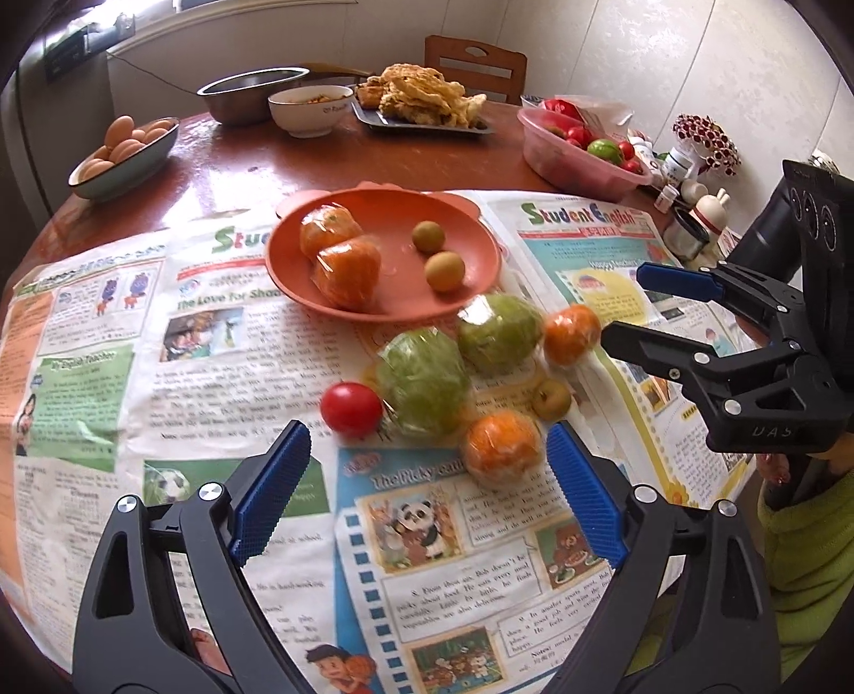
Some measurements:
### How broad is the red tomato at (351, 408) in m? Digits only.
0.029

### Okay, the steel bowl at (235, 100) versus the red tomato at (351, 408): which one's closer to the camera?
red tomato

### Between the orange plate at (387, 213) and the newspaper at (155, 360), which is further from where the shot was taken?
orange plate

